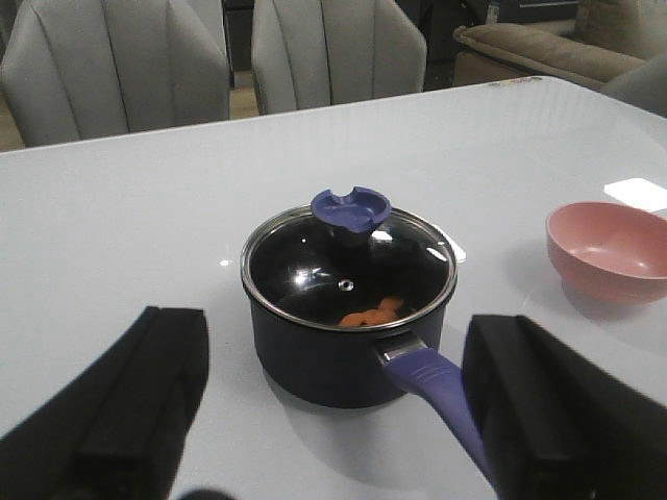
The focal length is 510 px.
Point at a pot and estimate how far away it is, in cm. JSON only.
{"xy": [341, 341], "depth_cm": 33.8}
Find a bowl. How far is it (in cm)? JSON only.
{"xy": [608, 247], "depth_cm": 55.3}
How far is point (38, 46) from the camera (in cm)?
109.7
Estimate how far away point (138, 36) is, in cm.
120.8
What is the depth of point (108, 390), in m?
0.082
